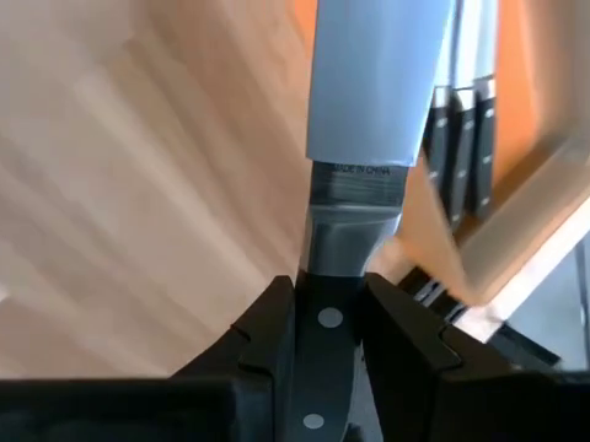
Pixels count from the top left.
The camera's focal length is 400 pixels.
If you measured straight from the spot at 225,19 to the black-handled steel knife near 370,112 with a ruler, what would you get?
1) 9 cm
2) 3 cm
3) 15 cm
4) 5 cm
3
How far do you reckon the spot at 300,63 is from the spot at 42,349?
1) 21 cm
2) 40 cm
1
how far away is the spot at 568,324 from the spot at 202,48
1) 504 cm
2) 351 cm
3) 1041 cm
4) 725 cm
2
The spot at 237,221 vs the black-handled steel knife near 370,112, which is nearer the lens?
1) the spot at 237,221
2) the black-handled steel knife near 370,112
2
Would you say the spot at 225,19 lies more than 10 cm from where the camera is?
1) No
2) Yes
2
